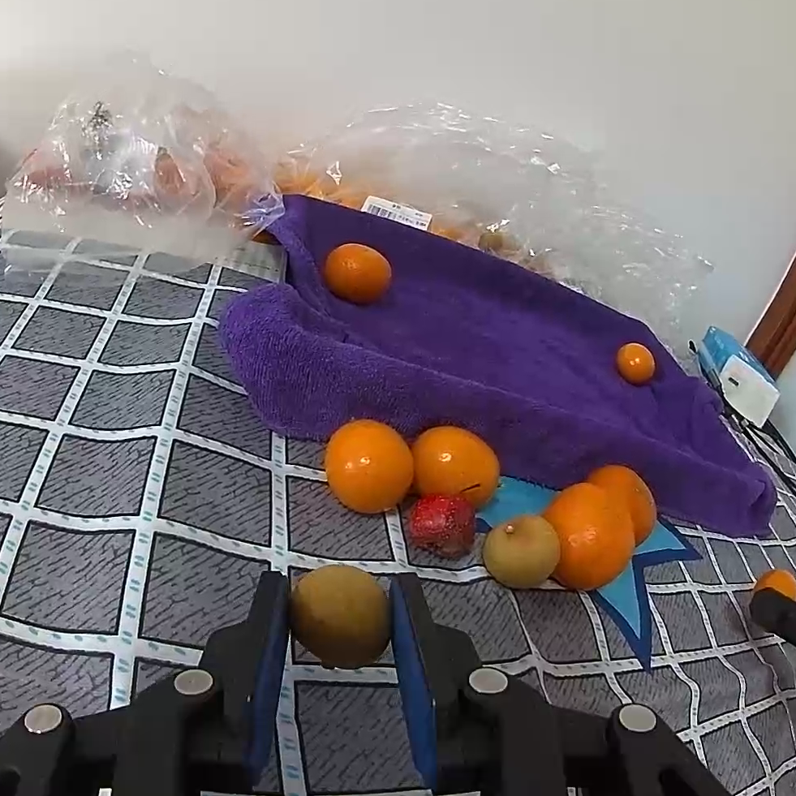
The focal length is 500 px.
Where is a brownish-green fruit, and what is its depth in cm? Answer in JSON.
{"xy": [338, 605], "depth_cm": 10.8}
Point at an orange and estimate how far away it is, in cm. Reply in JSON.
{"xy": [591, 521], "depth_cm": 16.6}
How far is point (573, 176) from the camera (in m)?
0.420
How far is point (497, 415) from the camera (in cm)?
19.3
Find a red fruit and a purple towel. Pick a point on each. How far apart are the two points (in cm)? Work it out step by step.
Red fruit: at (442, 521), depth ≈ 16.4 cm
Purple towel: at (474, 342), depth ≈ 29.4 cm
Offset in the image plane ≈ 10.5 cm
Depth offset = 29.4 − 16.4 = 13.0 cm
Total distance = √(offset in the image plane² + depth offset²) = √(10.5² + 13.0²) = 16.7 cm
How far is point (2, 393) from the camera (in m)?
0.159
